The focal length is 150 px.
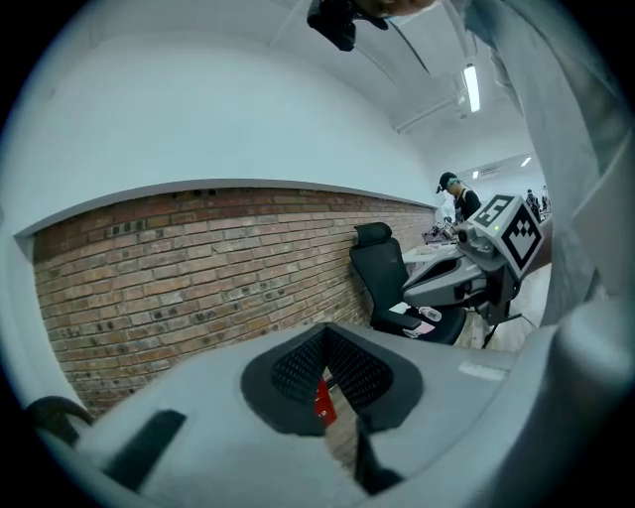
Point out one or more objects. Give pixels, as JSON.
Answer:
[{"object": "red box", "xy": [322, 401]}]

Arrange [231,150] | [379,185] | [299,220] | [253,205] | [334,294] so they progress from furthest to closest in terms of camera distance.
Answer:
[379,185] → [334,294] → [299,220] → [253,205] → [231,150]

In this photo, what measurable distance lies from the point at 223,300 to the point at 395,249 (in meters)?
1.24

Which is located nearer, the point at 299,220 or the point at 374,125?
the point at 299,220

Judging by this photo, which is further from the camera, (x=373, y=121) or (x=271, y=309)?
(x=373, y=121)

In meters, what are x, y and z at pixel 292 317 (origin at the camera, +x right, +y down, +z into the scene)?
(-0.168, 0.387, 0.832)

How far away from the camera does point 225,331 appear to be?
2.019ft

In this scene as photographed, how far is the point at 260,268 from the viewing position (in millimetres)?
761

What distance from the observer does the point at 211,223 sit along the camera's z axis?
632 millimetres

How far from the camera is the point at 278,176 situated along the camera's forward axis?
0.71 meters

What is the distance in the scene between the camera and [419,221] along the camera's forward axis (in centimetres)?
229.8

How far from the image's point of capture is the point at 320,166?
889mm

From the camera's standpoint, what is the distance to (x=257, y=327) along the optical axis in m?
0.71

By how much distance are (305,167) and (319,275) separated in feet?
2.24

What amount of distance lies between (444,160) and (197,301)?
15.475 feet

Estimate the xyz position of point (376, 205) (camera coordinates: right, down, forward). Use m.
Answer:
(0.589, -0.494, 1.485)

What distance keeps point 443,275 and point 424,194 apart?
291.5cm

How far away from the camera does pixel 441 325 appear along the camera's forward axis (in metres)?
0.71
